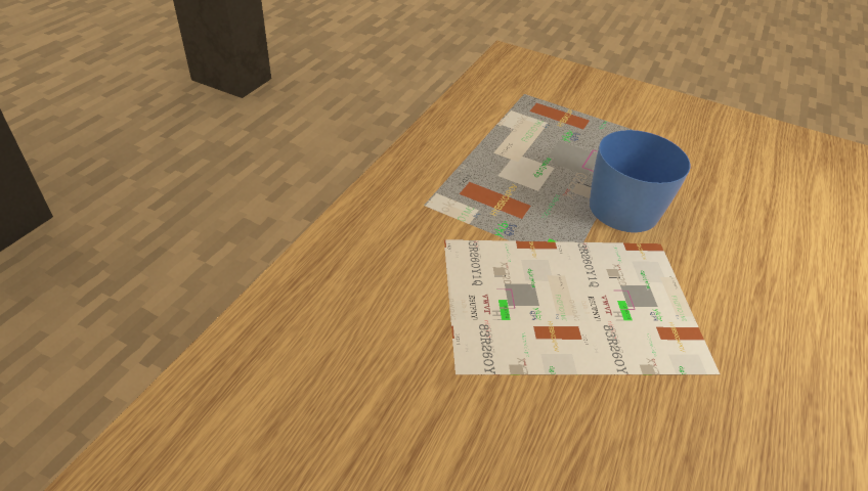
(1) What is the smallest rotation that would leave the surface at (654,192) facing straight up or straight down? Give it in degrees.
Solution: 86°
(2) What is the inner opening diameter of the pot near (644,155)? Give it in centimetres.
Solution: 11.8 centimetres
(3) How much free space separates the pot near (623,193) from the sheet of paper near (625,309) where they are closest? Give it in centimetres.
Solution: 2.1 centimetres
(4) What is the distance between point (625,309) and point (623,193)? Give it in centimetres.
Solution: 15.6 centimetres
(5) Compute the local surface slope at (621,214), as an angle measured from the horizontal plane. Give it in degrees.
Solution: 82°
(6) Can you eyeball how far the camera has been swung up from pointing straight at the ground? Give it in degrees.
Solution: 46°
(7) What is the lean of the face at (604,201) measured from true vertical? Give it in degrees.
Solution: 7°
